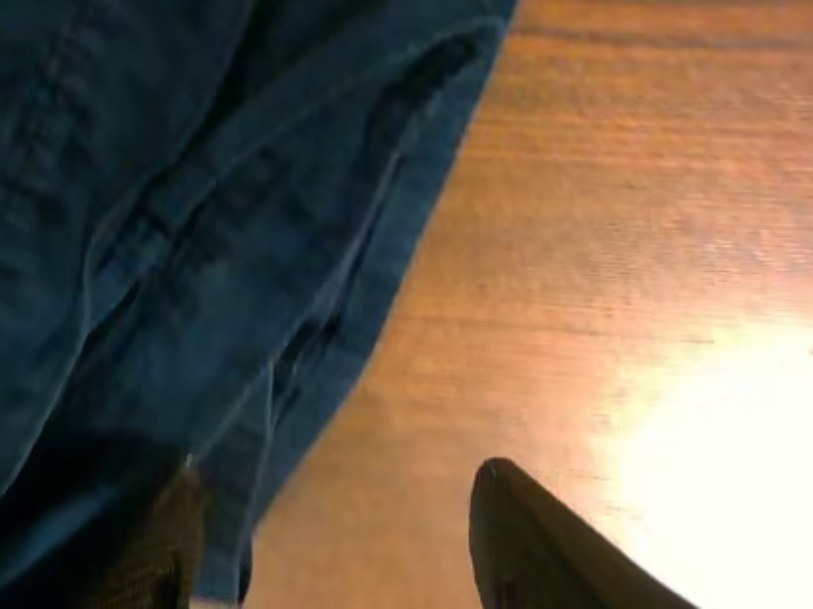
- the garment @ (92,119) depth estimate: 17.6 cm.
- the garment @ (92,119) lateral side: Left.
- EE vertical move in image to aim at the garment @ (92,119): Up.
